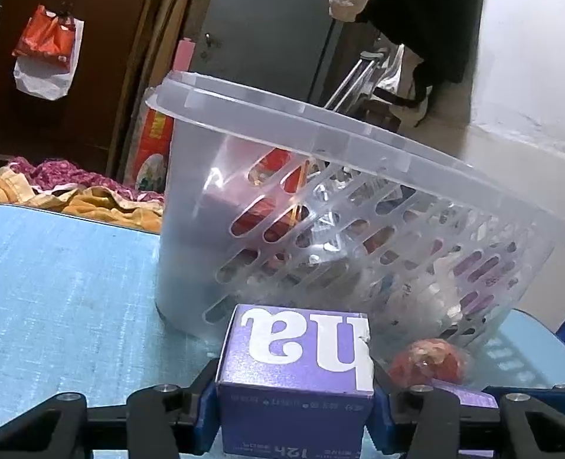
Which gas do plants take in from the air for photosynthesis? Carbon dioxide
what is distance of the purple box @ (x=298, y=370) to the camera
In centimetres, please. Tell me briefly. Close to 12.2cm.
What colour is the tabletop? The tabletop is light blue.
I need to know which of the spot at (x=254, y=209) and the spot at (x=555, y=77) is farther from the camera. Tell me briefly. The spot at (x=555, y=77), I'd say.
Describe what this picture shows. A gripper is at a small box in front of a translucent plastic basket full of assorted items on a table, with cloth and hanging bags in the background.
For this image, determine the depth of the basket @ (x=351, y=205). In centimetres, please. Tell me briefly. It's about 21.2cm away.
